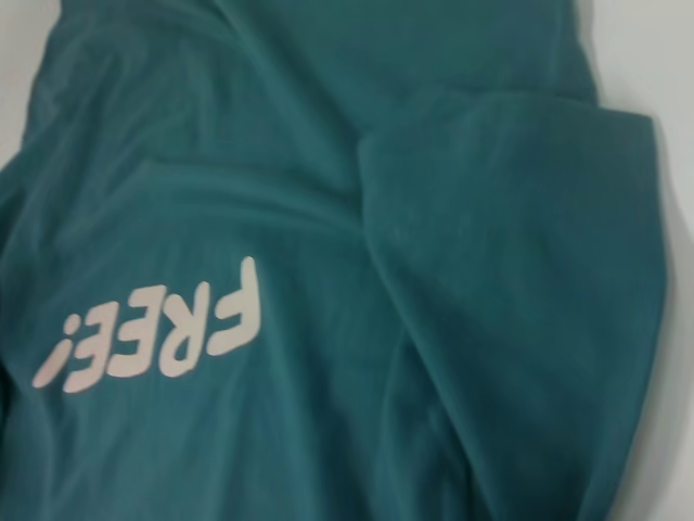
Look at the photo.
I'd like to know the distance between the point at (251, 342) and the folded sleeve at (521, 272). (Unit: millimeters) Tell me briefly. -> Approximately 137 mm.
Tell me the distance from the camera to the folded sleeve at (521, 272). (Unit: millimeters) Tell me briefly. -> Roughly 226 mm from the viewpoint.
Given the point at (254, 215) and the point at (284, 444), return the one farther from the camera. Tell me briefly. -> My answer is the point at (254, 215).
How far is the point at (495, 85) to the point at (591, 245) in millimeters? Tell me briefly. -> Straight line: 96 mm.
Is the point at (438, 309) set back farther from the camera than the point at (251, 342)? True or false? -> false
